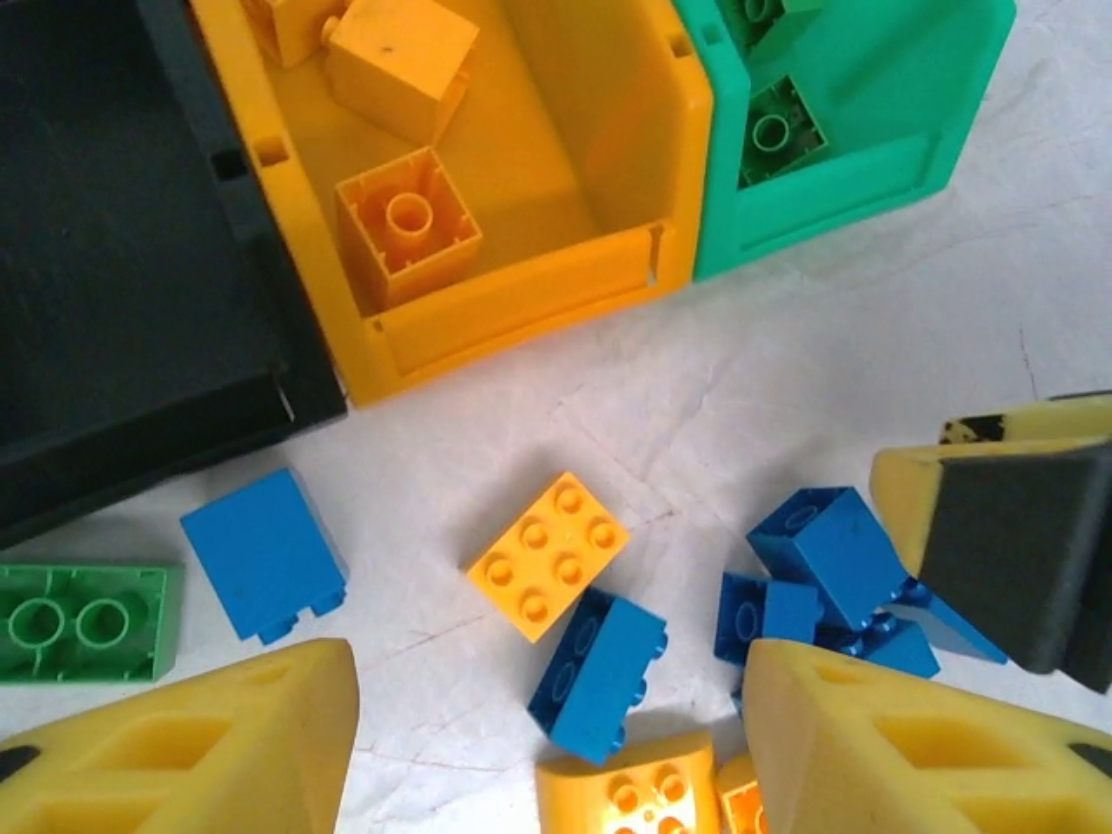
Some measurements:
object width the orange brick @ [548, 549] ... 3.1 cm
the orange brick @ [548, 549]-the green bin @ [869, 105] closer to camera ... the orange brick
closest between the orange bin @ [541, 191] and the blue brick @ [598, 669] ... the blue brick
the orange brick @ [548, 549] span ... 4.7 cm
